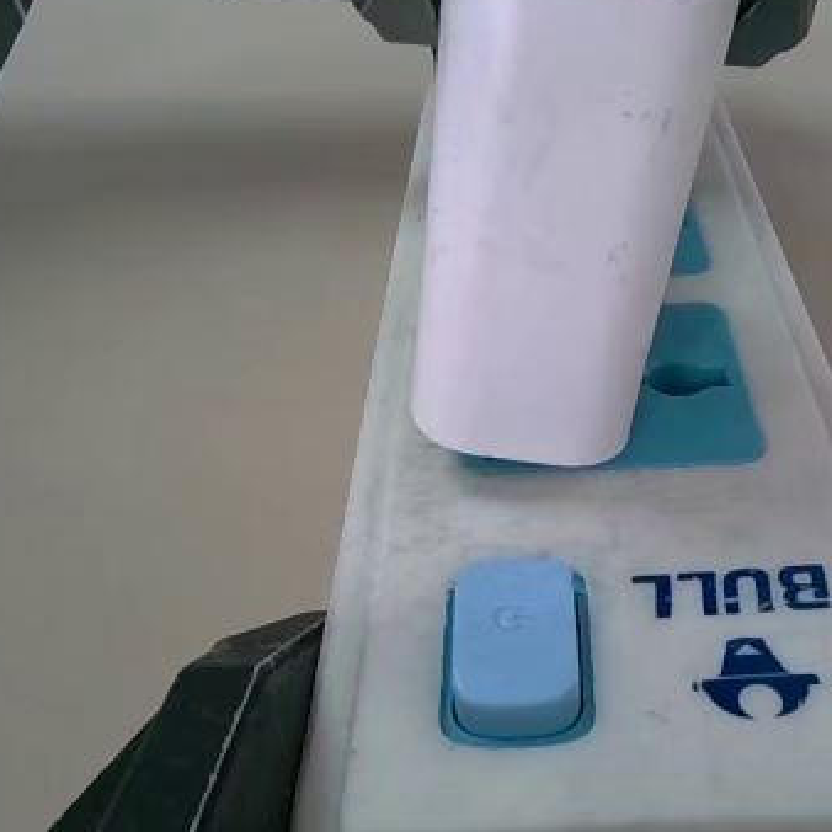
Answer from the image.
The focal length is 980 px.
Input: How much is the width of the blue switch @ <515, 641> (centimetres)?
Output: Approximately 1.1 centimeters
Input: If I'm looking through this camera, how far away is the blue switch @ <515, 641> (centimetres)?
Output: Approximately 8.1 centimeters
